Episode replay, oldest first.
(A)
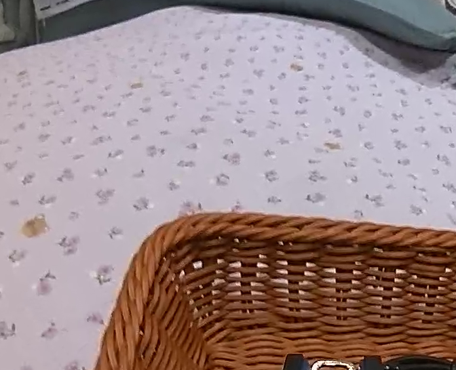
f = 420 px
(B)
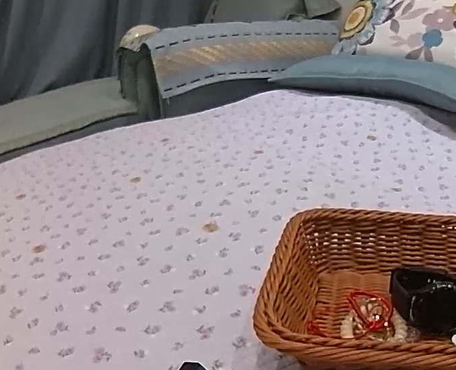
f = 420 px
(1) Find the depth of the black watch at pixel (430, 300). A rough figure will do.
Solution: 27 cm
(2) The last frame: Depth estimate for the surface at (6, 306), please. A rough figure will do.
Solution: 39 cm
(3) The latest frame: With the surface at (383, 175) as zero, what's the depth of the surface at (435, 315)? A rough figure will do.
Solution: -39 cm
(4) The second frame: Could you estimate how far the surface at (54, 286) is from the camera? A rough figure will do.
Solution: 42 cm
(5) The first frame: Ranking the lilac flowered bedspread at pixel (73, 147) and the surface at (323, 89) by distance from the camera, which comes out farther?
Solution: the surface at (323, 89)
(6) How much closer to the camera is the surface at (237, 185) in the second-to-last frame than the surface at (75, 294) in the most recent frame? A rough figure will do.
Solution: 7 cm
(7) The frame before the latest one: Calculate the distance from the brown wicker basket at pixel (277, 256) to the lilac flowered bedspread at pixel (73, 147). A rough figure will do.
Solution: 26 cm
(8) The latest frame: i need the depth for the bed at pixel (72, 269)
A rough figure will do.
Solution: 45 cm
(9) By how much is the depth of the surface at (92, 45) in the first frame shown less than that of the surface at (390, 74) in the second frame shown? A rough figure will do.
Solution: 18 cm
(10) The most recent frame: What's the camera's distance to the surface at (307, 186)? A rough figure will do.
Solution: 60 cm
